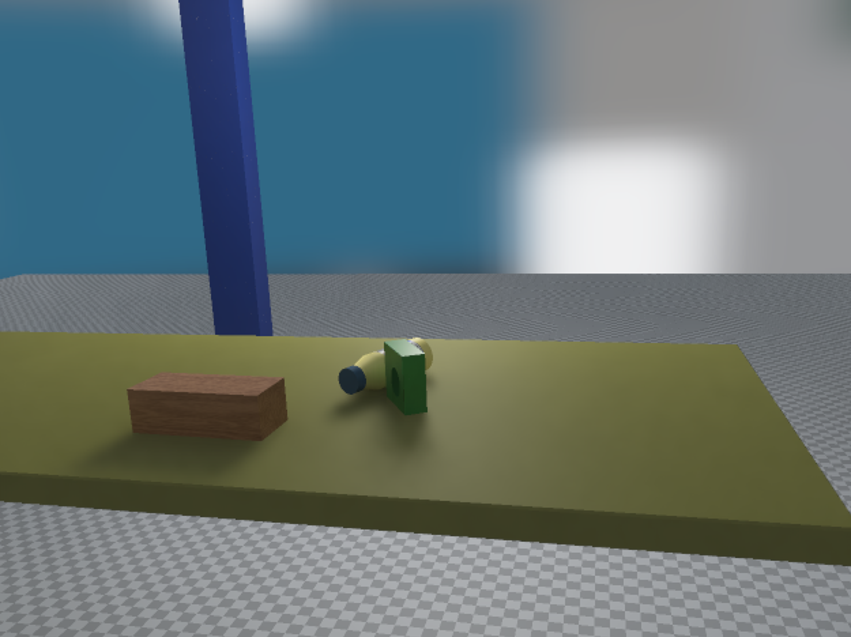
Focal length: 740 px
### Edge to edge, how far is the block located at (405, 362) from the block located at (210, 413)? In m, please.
~0.11m

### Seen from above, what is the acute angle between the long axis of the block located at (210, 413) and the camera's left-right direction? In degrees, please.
~15 degrees

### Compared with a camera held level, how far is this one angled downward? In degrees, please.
~13 degrees

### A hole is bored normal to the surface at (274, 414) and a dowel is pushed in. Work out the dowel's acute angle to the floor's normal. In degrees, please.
~90 degrees

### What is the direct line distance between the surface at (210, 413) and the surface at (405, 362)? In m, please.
~0.20m

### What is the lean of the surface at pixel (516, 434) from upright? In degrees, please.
~90 degrees

